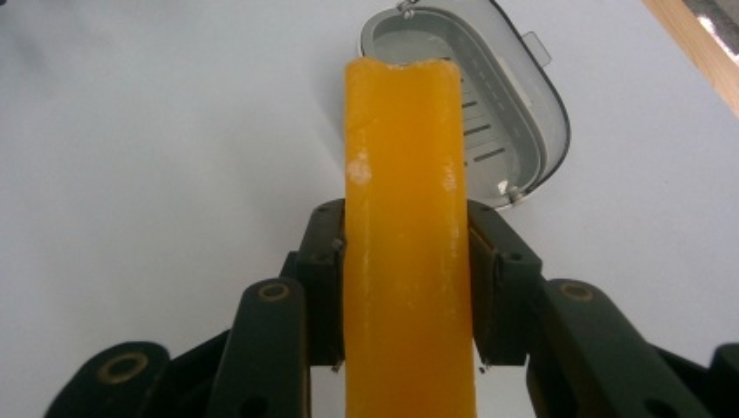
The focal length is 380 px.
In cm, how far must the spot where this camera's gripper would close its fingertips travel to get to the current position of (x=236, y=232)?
13.8

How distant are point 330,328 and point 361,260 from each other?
0.016 meters

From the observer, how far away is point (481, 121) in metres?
0.218

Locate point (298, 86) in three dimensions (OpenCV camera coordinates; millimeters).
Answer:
(-46, -80, 246)

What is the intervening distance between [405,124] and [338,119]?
0.161 metres

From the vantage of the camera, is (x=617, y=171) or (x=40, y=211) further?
(x=617, y=171)

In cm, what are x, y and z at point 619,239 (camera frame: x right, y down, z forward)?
(16.1, 2.0, 24.1)

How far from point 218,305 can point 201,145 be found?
0.097 metres

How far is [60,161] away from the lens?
22.1cm

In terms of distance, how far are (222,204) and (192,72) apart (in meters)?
0.091

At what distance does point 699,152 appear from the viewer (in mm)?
263

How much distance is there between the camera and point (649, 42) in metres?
0.284

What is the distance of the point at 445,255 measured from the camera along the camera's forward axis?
8.5 centimetres

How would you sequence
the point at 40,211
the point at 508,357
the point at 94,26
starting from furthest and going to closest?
1. the point at 94,26
2. the point at 40,211
3. the point at 508,357

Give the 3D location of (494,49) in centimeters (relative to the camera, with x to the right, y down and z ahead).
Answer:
(7.4, -9.4, 22.3)

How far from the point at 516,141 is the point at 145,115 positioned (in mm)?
222

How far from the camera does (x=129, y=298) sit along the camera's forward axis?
206 millimetres

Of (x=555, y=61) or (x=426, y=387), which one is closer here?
(x=426, y=387)

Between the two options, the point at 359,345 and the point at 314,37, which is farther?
the point at 314,37

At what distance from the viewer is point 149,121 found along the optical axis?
0.231m

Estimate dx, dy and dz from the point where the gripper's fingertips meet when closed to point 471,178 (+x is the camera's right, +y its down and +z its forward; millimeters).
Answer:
(44, -22, 85)

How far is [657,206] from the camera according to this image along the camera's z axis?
0.819ft

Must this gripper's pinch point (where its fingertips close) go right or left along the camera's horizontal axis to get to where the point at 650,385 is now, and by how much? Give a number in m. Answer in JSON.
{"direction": "right", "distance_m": 0.027}

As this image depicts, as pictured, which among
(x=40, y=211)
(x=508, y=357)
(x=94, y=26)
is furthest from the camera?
(x=94, y=26)

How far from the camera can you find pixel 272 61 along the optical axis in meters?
0.249

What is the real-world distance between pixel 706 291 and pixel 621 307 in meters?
0.060

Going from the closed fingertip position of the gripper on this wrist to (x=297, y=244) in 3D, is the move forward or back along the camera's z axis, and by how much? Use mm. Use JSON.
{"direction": "forward", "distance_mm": 109}
